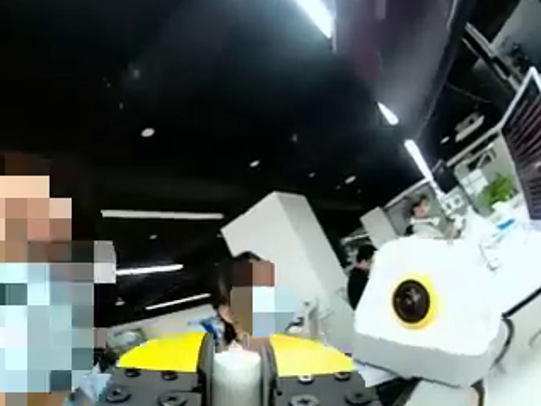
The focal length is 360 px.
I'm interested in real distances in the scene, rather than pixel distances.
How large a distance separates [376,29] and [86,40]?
7.318 feet

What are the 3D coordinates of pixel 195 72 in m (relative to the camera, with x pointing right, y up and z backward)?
(-0.626, 1.115, -2.898)

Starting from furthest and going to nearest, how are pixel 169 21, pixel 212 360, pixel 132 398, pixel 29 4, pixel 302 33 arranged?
pixel 302 33, pixel 169 21, pixel 29 4, pixel 212 360, pixel 132 398

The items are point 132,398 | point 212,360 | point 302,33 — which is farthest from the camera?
point 302,33

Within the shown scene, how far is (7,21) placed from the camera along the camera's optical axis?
65.67 inches

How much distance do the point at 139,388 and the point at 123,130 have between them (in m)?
3.445

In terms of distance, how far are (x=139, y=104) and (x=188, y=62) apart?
60.2 cm

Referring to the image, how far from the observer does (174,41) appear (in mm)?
2523

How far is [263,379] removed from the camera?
0.094 m

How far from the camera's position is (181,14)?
2.311 metres

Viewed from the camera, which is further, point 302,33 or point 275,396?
point 302,33

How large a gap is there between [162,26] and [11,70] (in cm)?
120.2

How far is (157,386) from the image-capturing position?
0.073 m

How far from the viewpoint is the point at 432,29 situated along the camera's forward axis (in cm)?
56.1

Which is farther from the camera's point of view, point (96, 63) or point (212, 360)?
point (96, 63)

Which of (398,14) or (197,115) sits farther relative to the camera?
(197,115)

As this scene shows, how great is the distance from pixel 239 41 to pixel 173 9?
2.233 feet

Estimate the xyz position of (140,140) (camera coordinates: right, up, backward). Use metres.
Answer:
(-1.277, 0.615, -3.384)

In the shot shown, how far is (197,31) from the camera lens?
250.8 centimetres

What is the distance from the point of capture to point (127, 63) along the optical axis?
250.7 cm

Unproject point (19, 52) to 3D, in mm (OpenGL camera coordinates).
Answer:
(-1733, 1050, -1920)

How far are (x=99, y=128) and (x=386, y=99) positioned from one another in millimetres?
2831

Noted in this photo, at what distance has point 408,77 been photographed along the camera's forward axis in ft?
2.441
